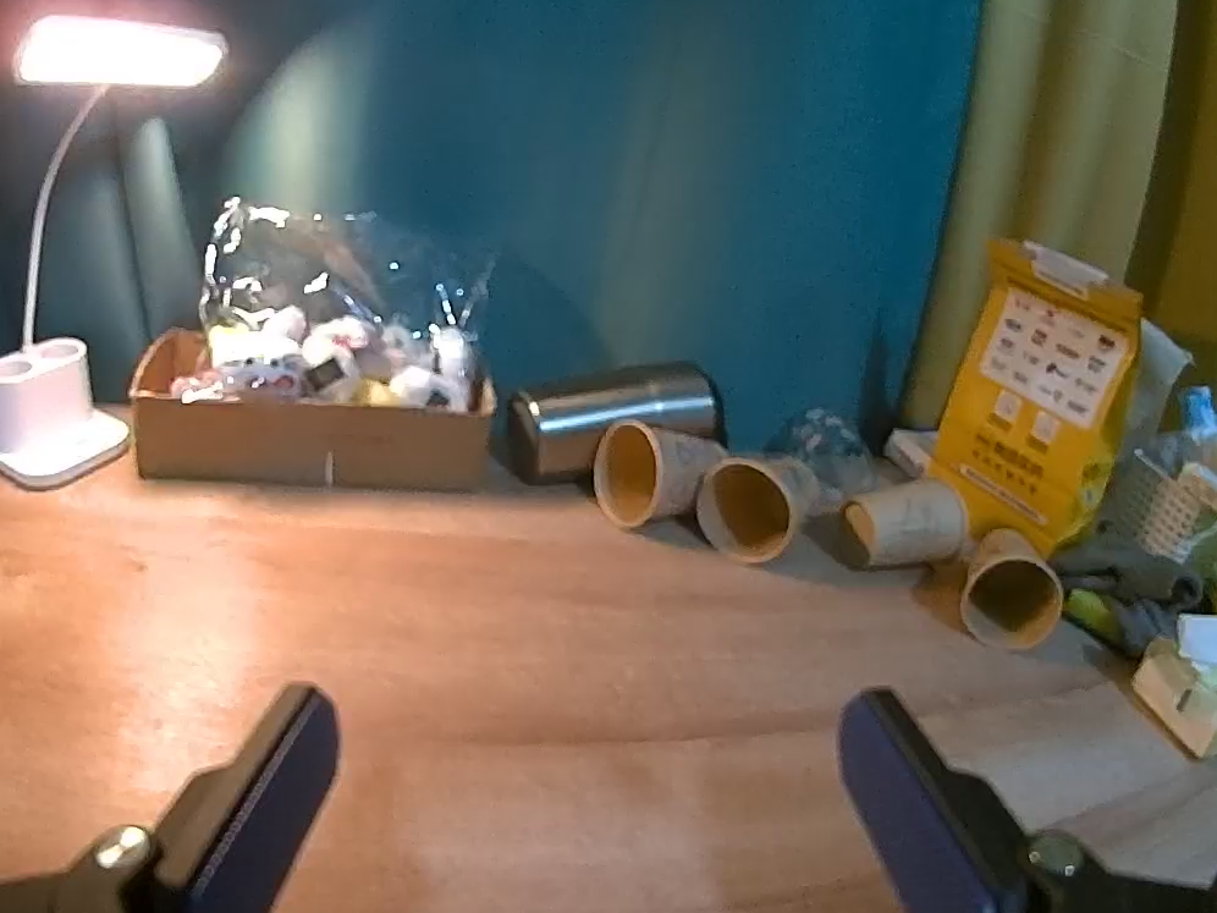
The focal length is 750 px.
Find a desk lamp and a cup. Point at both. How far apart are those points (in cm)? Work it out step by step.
Desk lamp: at (47, 433), depth ≈ 44.0 cm
Cup: at (650, 471), depth ≈ 53.0 cm
Difference in the image plane ≈ 43.8 cm
Depth difference = 53.0 − 44.0 = 9.0 cm
Distance = √(difference in the image plane² + depth difference²) = √(43.8² + 9.0²) = 44.7 cm
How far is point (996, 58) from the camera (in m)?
0.529
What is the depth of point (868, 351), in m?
0.678
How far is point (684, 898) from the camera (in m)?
0.274
